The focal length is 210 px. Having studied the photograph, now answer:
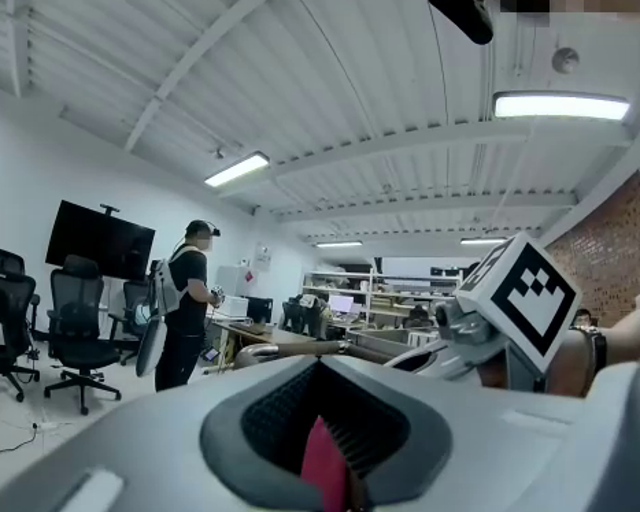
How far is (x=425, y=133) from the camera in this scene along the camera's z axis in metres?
2.015

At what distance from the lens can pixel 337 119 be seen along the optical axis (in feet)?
6.727

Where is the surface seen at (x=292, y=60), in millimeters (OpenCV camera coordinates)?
(-231, -1726, 1402)

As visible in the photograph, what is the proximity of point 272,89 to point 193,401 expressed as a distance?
2417mm

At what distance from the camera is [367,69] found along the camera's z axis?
144.8 cm

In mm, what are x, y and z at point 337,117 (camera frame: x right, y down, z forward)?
(204, -1530, 2016)

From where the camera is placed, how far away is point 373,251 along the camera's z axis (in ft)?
15.710

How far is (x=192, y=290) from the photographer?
1266 millimetres

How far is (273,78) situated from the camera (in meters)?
1.580

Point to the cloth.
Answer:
(322, 460)

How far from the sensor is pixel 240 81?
1587 mm

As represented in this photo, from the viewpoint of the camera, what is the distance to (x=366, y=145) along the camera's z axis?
232.8 cm
